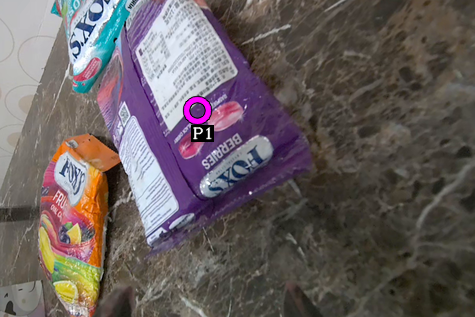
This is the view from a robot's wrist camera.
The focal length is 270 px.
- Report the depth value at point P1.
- 13.5 cm
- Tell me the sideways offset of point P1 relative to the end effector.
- 0.3 cm to the left
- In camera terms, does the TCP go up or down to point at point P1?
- up
